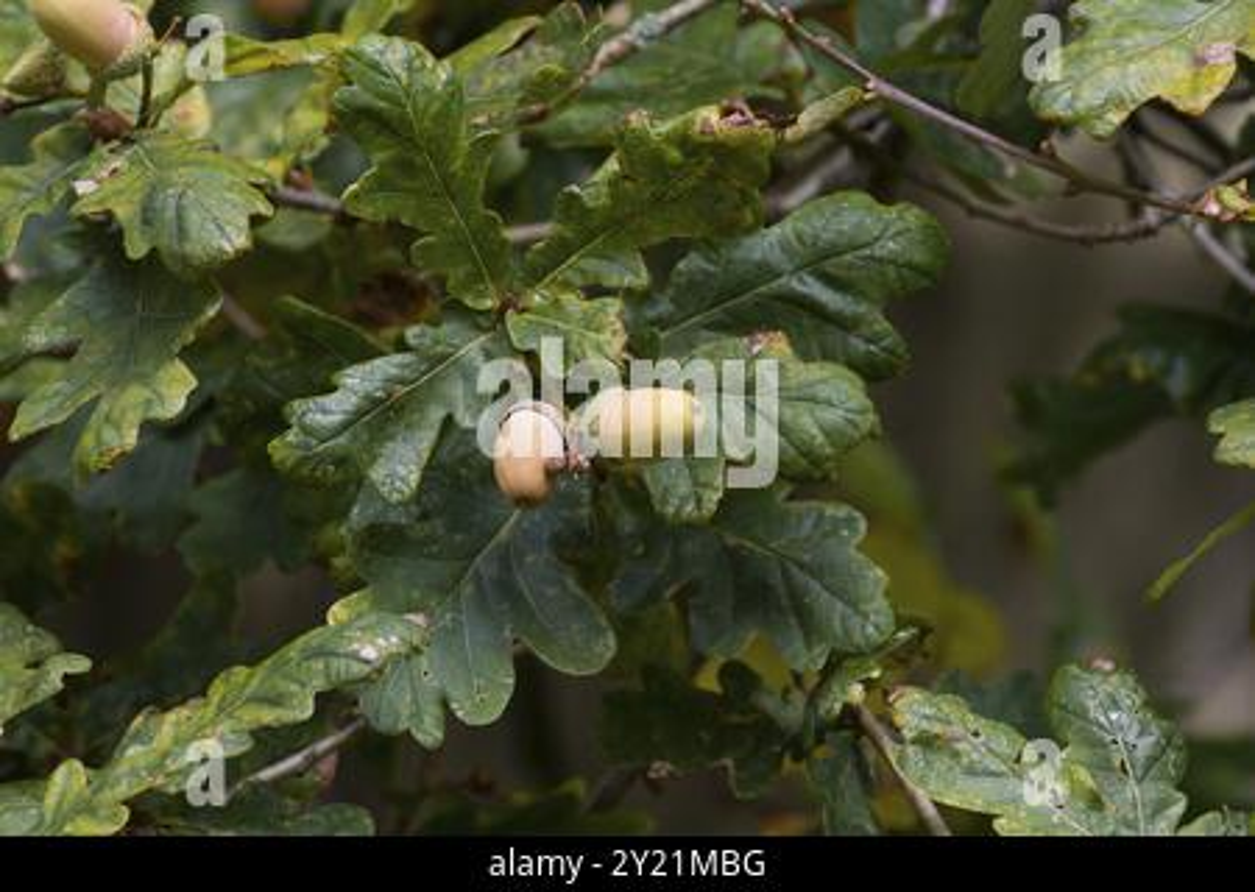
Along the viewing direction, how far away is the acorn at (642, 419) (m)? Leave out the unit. 0.65
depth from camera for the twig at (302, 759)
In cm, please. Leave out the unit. 72
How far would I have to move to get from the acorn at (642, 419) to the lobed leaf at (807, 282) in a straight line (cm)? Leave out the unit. 9
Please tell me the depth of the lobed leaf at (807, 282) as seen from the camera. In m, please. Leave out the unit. 0.72
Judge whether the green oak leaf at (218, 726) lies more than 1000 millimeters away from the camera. No
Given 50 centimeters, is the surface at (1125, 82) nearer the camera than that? No
